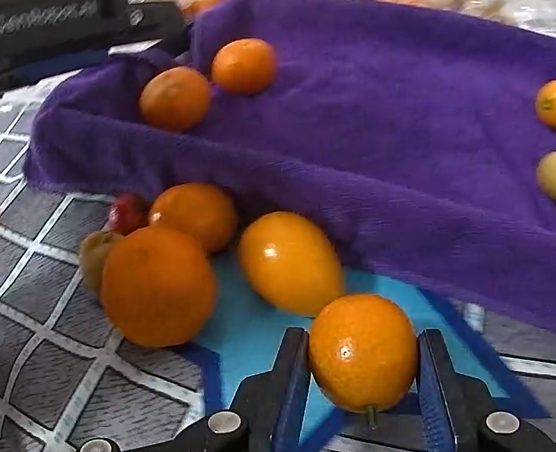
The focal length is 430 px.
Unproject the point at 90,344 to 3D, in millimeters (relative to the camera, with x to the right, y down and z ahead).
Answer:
(-76, 46, 155)

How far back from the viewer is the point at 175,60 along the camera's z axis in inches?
10.55

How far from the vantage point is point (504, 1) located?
26.7cm

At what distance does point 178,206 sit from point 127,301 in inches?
1.83

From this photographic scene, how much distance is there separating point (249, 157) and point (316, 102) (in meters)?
0.100

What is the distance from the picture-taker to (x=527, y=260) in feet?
0.399

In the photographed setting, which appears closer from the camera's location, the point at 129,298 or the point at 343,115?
the point at 129,298

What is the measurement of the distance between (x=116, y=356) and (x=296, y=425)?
0.298 feet

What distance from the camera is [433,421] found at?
0.079 m

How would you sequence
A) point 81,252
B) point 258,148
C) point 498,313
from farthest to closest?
point 258,148, point 81,252, point 498,313

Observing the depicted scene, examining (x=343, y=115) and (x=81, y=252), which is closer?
(x=81, y=252)

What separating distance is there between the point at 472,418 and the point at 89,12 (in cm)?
14.5

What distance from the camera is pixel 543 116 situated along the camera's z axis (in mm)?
203

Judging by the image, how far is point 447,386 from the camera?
81mm

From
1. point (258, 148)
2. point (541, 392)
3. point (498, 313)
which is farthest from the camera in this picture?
point (258, 148)

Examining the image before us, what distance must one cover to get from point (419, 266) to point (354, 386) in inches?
2.49

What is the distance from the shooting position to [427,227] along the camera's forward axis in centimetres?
13.5

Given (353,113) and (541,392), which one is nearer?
(541,392)

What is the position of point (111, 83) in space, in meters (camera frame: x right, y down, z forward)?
(-0.105, -0.085, 0.240)

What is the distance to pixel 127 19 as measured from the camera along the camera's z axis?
12.0 cm

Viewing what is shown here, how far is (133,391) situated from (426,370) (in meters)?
0.102

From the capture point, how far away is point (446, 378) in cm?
8.3

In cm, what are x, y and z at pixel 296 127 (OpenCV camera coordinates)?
(0.9, -5.3, 22.9)
